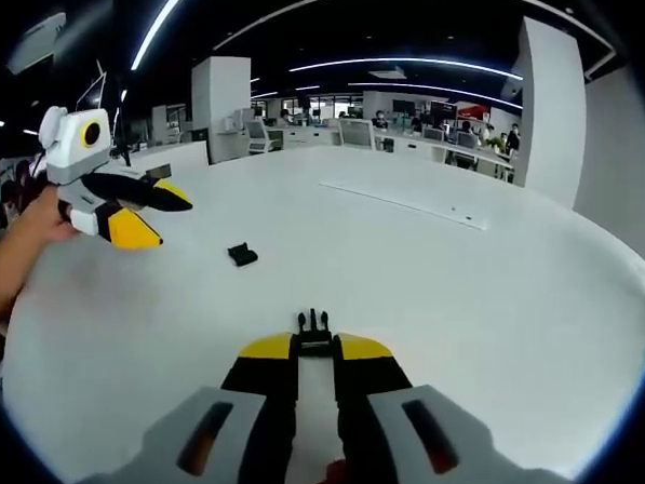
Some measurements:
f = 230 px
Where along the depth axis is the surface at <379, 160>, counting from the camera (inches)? 26.5 inches
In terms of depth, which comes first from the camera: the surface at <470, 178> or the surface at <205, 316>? The surface at <205, 316>
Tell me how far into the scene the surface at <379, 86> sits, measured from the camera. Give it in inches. 183.8 inches
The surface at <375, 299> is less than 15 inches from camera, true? Yes
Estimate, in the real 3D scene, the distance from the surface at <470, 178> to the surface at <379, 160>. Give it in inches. 11.6 inches
